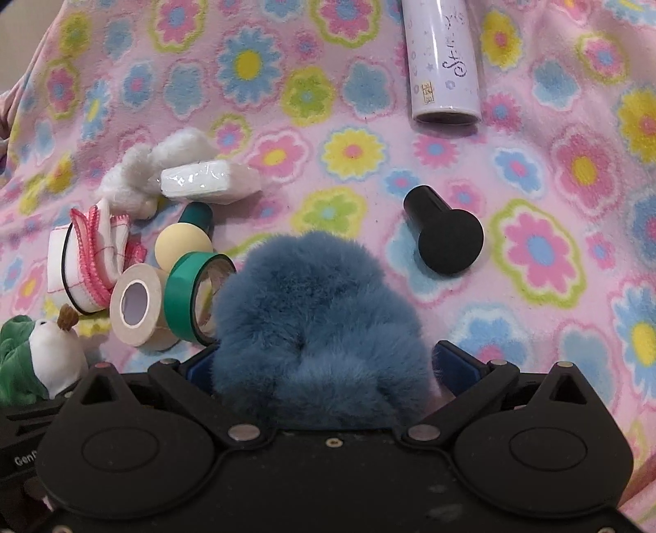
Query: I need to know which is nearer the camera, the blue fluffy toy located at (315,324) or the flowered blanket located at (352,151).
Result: the blue fluffy toy
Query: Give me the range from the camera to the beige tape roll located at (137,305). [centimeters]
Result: 14.9 centimeters
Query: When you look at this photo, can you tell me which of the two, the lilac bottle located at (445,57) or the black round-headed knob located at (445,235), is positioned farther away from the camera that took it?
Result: the lilac bottle
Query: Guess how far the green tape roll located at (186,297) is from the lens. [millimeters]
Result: 128 millimeters
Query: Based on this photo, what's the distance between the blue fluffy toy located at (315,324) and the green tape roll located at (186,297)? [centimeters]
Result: 6.1 centimeters
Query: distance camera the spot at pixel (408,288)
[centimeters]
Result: 16.6 centimeters
